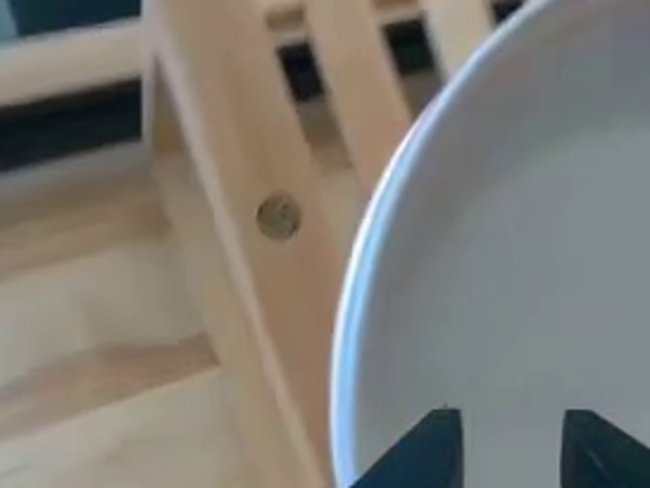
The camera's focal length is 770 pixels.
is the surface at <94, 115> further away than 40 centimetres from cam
no
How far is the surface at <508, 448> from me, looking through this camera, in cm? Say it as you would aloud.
sixteen centimetres
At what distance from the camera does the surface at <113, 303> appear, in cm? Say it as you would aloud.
thirty-two centimetres
